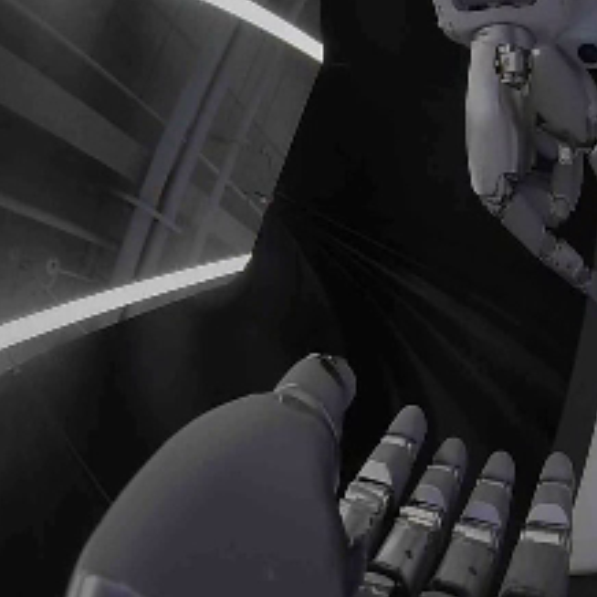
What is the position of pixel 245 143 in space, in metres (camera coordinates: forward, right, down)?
(3.308, -0.470, -1.126)

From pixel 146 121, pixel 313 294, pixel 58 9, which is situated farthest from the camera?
pixel 146 121

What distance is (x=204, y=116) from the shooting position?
2.782 meters

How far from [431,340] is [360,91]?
3.024 feet

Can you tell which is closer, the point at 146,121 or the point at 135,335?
the point at 135,335

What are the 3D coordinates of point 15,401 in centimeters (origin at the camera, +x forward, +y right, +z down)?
(69.4, -64.7, 16.9)

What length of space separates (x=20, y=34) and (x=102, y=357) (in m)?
1.732

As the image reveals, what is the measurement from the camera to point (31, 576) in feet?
1.425

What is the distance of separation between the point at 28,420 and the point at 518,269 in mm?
1392

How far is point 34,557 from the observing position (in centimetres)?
46.1

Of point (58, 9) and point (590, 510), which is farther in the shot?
point (58, 9)

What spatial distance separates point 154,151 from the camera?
2.573m

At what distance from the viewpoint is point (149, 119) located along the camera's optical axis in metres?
2.452

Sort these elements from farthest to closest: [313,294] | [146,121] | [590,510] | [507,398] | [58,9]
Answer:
[146,121] → [58,9] → [313,294] → [507,398] → [590,510]

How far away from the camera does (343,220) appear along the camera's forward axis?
1.443 meters

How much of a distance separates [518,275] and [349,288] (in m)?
0.561

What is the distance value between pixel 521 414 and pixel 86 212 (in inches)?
100.16

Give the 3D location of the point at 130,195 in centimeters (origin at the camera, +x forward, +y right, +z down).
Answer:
(252.4, -119.5, -61.6)

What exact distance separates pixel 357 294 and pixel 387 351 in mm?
217

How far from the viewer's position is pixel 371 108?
148.0cm

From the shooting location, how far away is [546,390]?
0.928 m

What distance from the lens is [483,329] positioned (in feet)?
3.547

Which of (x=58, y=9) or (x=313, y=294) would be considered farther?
(x=58, y=9)
